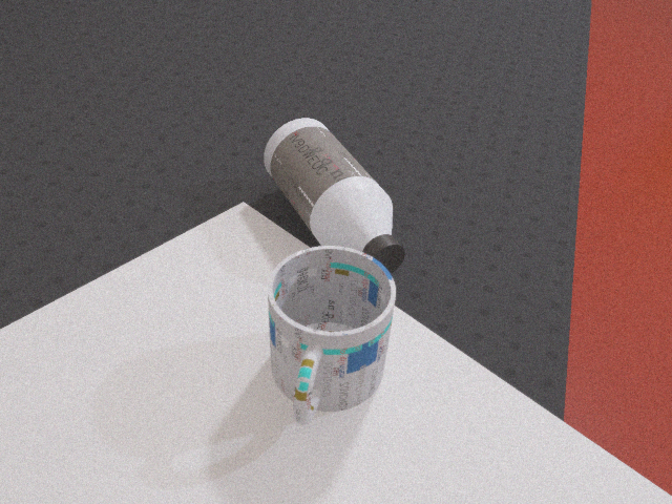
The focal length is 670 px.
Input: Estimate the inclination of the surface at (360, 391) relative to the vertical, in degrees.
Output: 1
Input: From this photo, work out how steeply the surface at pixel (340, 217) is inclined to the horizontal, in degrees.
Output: 55
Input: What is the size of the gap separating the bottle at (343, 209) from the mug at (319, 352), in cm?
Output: 3.2
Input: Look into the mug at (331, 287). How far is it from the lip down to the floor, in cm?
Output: 6.9
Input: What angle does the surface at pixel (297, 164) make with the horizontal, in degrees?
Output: 45
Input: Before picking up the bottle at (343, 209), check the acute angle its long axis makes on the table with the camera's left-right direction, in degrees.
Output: 63
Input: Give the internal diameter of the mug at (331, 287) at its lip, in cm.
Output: 7.2
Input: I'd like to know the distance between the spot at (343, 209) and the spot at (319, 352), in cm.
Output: 14.6
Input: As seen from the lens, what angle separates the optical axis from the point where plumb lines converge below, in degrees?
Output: 49
